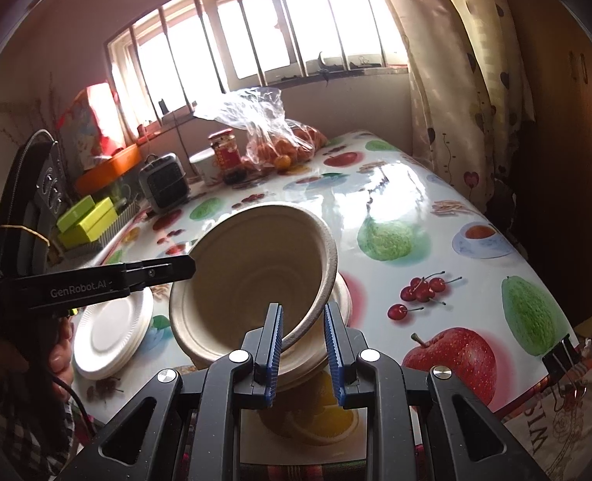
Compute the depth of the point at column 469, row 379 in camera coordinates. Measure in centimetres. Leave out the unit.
12.3

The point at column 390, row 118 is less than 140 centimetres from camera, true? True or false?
true

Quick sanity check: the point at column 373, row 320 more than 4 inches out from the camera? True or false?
true

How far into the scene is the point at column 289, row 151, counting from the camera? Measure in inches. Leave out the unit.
21.6

